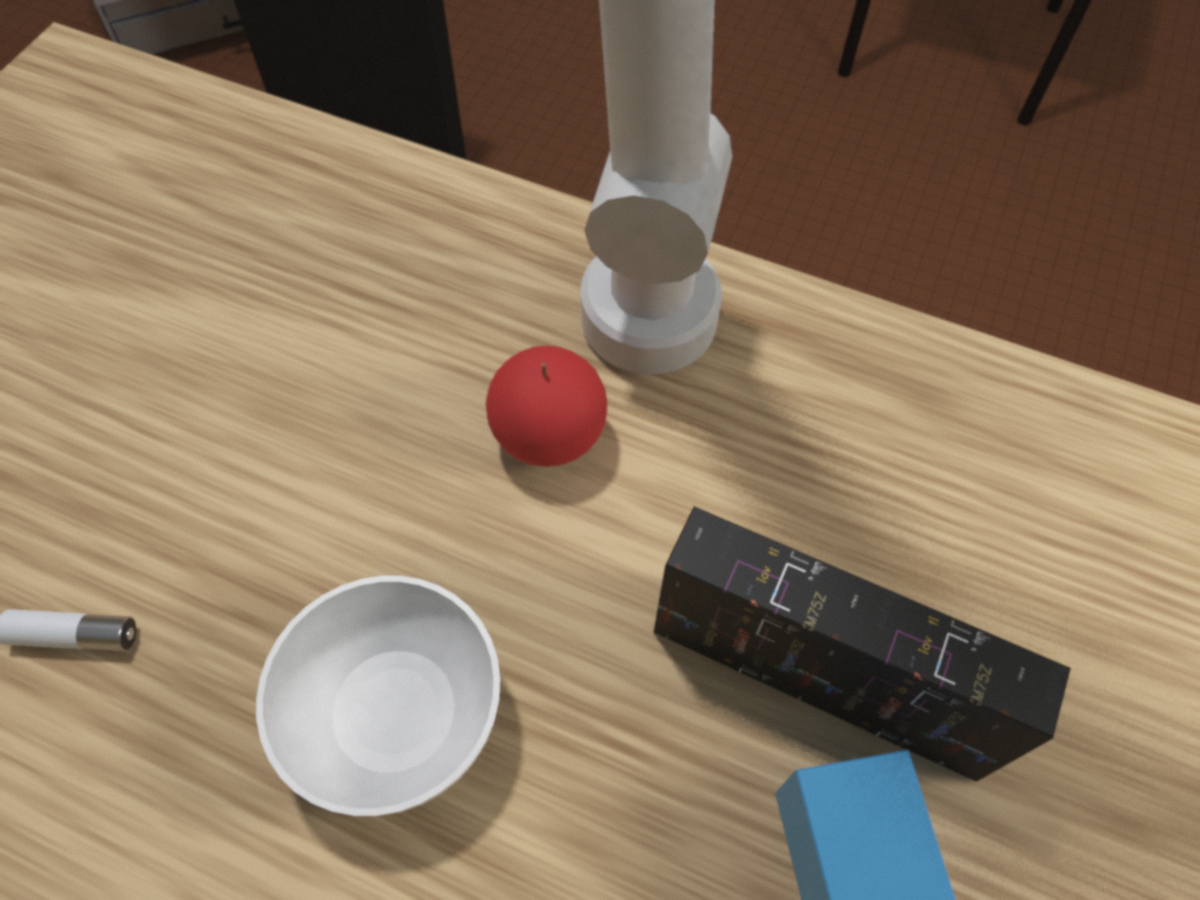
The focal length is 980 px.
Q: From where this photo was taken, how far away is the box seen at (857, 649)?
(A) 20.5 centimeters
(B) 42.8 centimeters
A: B
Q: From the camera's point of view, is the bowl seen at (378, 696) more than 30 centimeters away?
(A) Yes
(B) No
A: A
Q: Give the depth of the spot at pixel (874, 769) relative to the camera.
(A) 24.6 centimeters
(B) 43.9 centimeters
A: B
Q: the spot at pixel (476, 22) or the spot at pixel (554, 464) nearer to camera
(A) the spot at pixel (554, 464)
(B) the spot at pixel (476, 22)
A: A
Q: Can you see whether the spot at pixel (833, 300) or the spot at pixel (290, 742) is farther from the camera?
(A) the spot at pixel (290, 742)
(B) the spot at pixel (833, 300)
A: B
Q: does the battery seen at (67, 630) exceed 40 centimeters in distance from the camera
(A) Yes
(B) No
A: A
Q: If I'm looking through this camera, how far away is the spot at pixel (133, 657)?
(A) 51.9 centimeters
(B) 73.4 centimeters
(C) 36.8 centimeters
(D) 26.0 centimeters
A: A
